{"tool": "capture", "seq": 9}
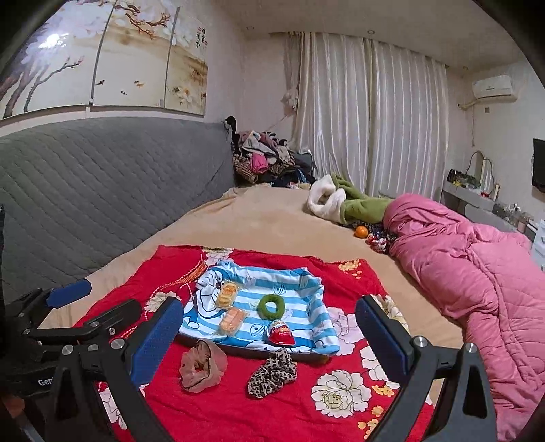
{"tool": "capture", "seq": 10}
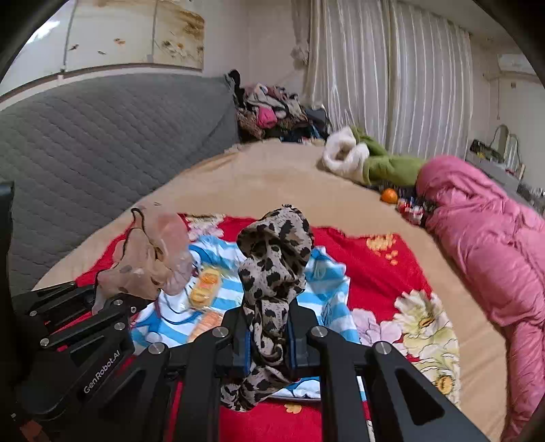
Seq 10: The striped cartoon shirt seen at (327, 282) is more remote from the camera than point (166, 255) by 8 inches.
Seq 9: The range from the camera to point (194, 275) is 24 inches.
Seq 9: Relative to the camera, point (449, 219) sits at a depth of 26 inches.
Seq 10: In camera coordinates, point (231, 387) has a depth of 3 inches.
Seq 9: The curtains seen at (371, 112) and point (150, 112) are 97 inches apart.
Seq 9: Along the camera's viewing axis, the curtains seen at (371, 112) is 82 inches out.
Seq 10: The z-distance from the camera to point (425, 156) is 76 inches.
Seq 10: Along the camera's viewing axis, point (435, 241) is 19 inches out.
